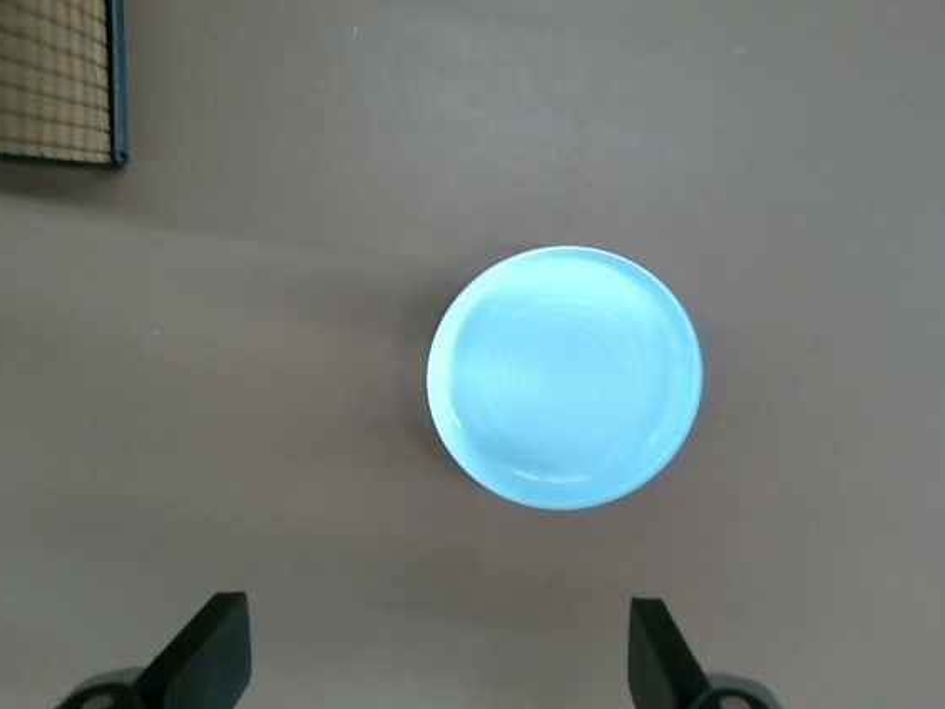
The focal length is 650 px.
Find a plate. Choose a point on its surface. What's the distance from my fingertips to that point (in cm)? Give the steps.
Where the fingertips would meet: pixel (446, 612), depth ~ 16.4 cm
Plate: pixel (564, 367), depth ~ 45.4 cm
Ahead = object depth - fingertip depth = 45.4 - 16.4 = 29.0 cm
Right of the fingertips ~ 6.3 cm
Down from the fingertips ~ -6.7 cm
Distance = sqrt(ahead**2 + right**2 + down**2) = sqrt(29.0**2 + 6.3**2 + (-6.7)**2) = 30.4 cm
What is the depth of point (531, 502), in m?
0.46
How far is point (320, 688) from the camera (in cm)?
53.4
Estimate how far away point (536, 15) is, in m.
0.40
